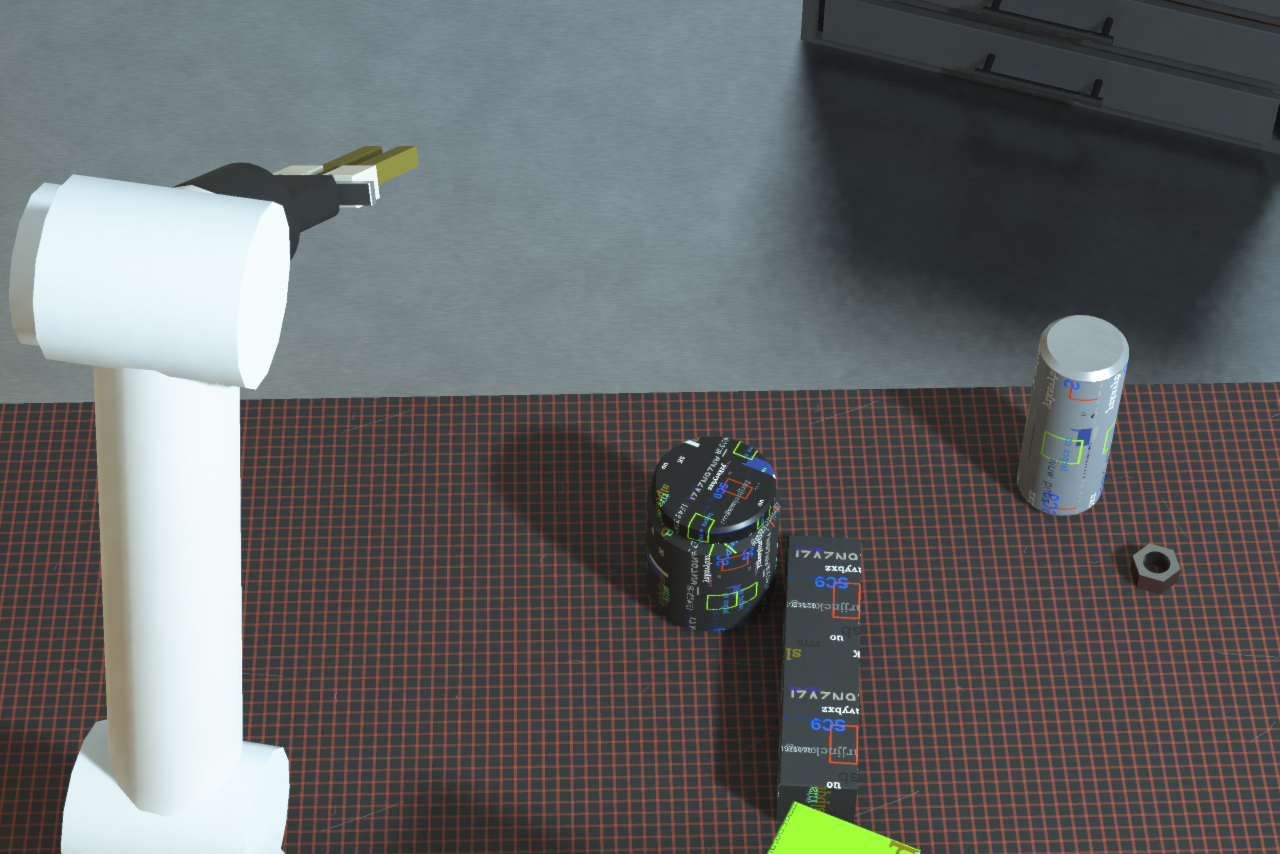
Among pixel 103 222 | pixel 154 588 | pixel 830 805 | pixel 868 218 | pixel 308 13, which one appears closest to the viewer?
pixel 103 222

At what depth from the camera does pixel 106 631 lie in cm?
144.2

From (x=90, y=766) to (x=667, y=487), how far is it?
387mm

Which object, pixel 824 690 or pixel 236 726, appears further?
pixel 824 690

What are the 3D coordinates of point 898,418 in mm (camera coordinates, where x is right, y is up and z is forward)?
(165, 5, 1861)

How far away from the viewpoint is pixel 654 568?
173.1 centimetres

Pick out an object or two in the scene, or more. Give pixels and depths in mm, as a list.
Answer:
- nut (1156, 559): 1781 mm
- can (1072, 414): 1733 mm

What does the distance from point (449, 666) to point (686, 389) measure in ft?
3.483

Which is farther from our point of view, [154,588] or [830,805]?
[830,805]

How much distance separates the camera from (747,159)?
2969mm

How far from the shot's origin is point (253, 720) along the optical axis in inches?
67.25

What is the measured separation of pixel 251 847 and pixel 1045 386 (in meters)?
0.556

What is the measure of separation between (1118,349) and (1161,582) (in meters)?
0.149

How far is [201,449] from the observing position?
1.369 meters

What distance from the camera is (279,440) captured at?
6.057 feet

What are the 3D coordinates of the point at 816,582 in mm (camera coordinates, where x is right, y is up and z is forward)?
(104, -92, 1727)

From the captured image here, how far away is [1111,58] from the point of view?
9.682ft

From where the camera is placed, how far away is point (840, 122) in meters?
3.005
